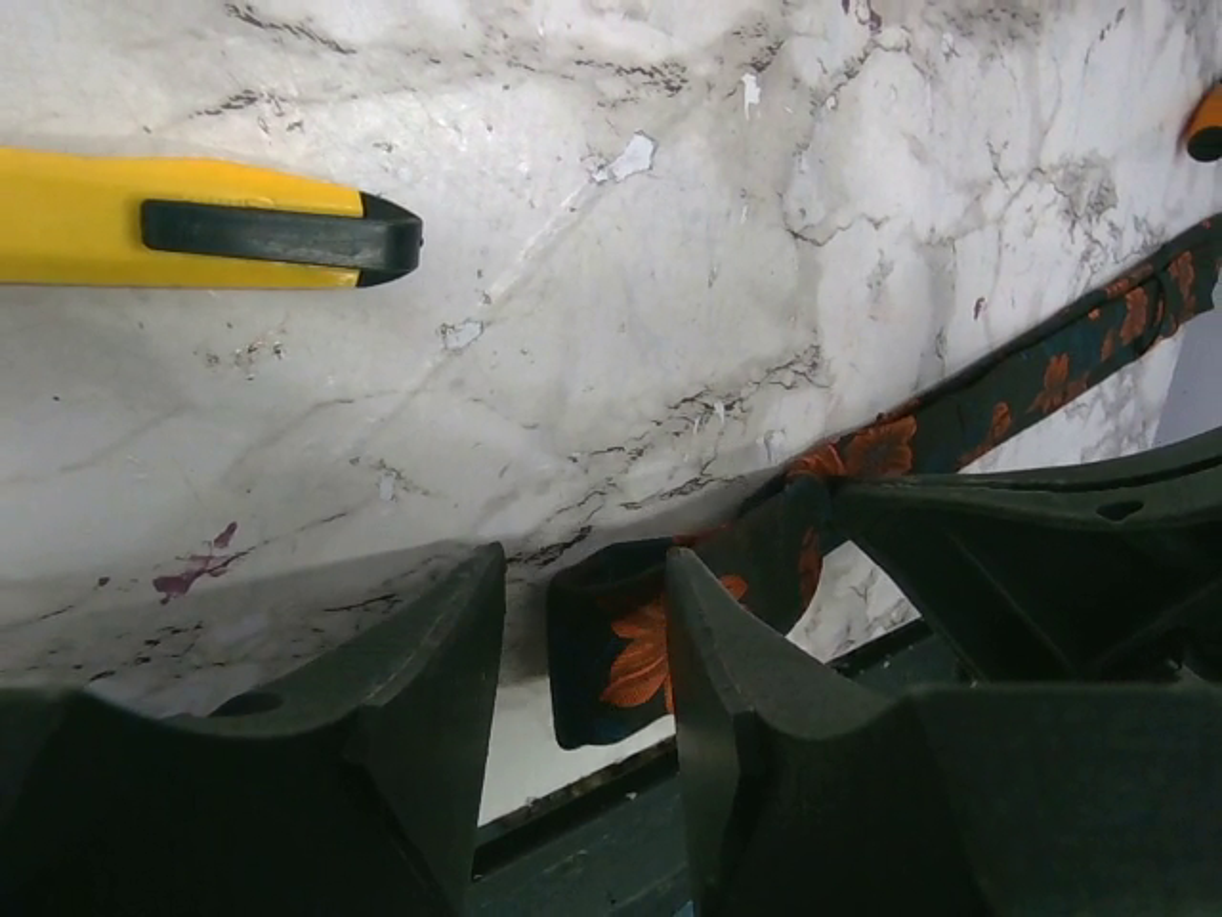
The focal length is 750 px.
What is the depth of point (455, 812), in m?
0.102
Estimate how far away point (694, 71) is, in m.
0.160
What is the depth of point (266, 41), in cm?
10.3
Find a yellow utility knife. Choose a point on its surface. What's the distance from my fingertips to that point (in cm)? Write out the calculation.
Where the fingertips would meet: at (583, 562), depth ≈ 14.9 cm
Yellow utility knife: at (90, 220), depth ≈ 8.6 cm
Forward = object depth − fingertip depth = 8.6 − 14.9 = -6.3 cm
Right of the fingertips ≈ -5.5 cm
Down from the fingertips ≈ -4.8 cm
Total distance = √(forward² + right² + down²) = √((-6.3)² + (-5.5)² + (-4.8)²) = 9.6 cm
